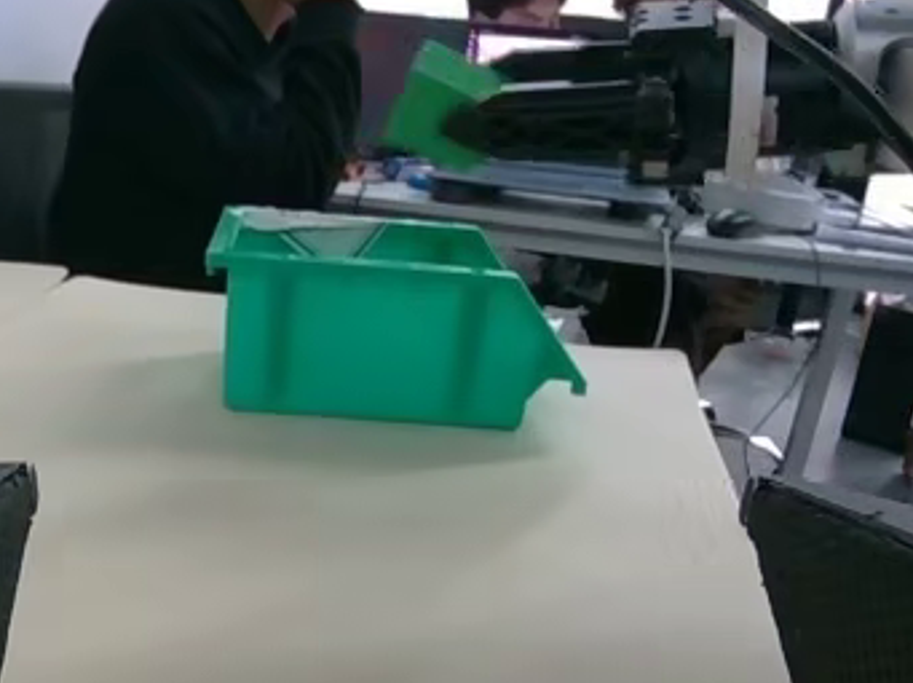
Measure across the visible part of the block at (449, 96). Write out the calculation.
Physical span: about 4.3 cm
Edges: (428, 159), (464, 55)
Span in the image = sqrt((464 - 428)^2 + (159 - 55)^2) = 110 px
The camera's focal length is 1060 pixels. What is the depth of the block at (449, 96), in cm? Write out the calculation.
Distance = focal length * physical span / span in the image = 1060 * 4.3 / 110 = 41.4 cm
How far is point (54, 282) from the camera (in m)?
0.720
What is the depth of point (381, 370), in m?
0.497
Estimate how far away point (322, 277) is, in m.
0.471
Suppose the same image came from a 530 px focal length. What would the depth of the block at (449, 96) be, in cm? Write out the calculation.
Distance = focal length * physical span / span in the image = 530 * 4.3 / 110 = 20.7 cm
